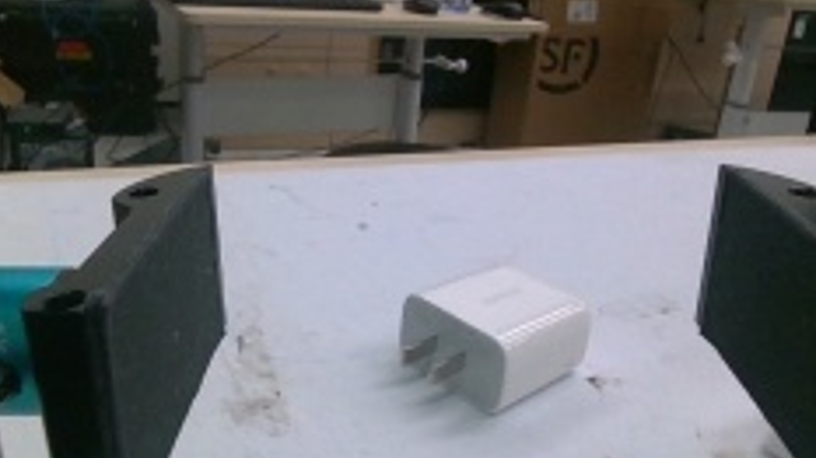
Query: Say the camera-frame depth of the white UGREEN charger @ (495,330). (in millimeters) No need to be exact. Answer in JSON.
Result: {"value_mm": 244}
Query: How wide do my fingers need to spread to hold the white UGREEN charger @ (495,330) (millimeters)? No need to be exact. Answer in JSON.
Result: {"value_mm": 61}
